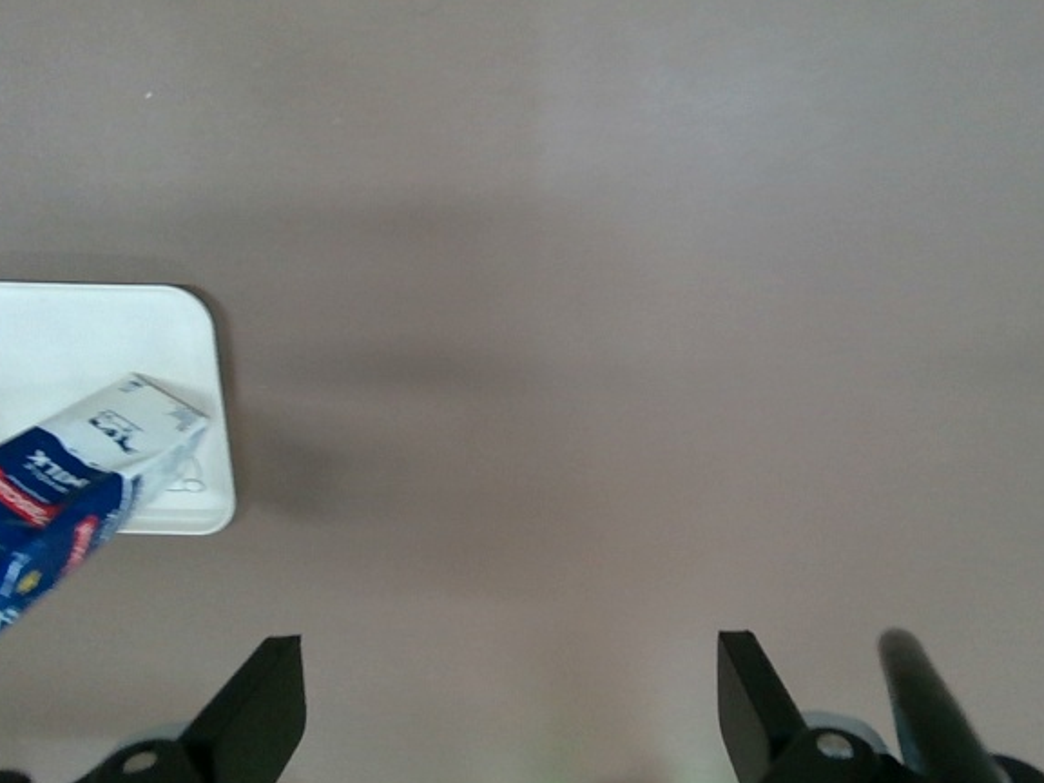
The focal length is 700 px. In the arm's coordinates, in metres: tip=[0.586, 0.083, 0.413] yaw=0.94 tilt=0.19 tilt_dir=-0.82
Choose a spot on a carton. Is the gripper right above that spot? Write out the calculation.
Carton: at (64, 484)
Spot straight below the gripper: (556, 307)
Error right in the image: about -0.314 m
Error up in the image: about -0.086 m
Image right, in the arm's axes = (cos(yaw), sin(yaw)) = (cos(0.94), sin(0.94)) = (0.590, 0.808)
Image up, in the arm's axes = (-sin(yaw), cos(yaw)) = (-0.808, 0.590)
Move = error right * image right + error up * image up = -0.314 * (0.590, 0.808) + (-0.086) * (-0.808, 0.590) = (-0.116, -0.304) m
New position = tip + move = (0.586, 0.083) + (-0.116, -0.304) = (0.470, -0.221) m
Length of the move = sqrt((-0.116)^2 + (-0.304)^2) = 0.325 m
Lined up (within 0.02 m)? 0.325 >= 0.02, so no
